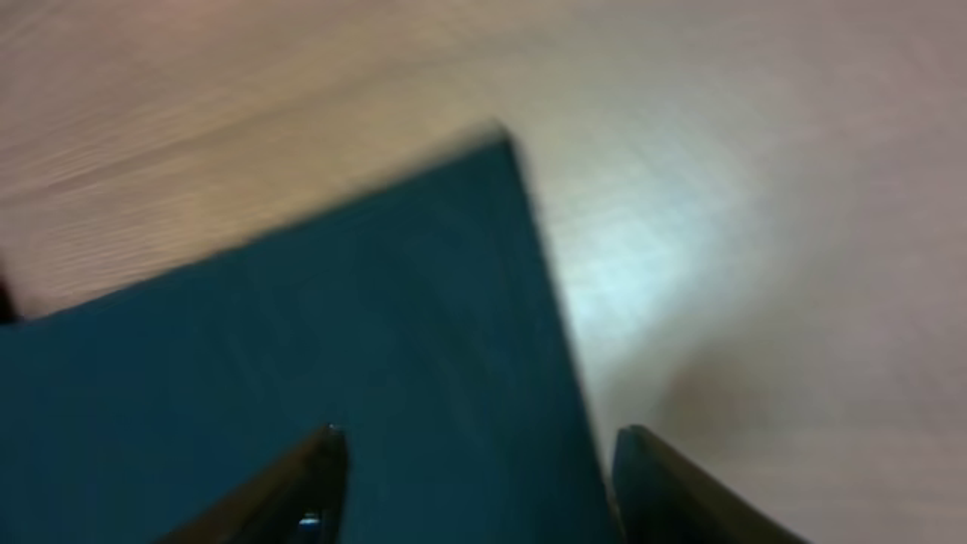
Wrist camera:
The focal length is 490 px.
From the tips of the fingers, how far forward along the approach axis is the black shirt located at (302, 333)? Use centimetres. Approx. 16 cm.
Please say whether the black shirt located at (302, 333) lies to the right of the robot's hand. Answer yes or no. no
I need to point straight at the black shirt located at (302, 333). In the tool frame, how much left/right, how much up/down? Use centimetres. Left by 10 cm, down by 8 cm.
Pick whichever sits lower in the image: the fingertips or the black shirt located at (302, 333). The fingertips.
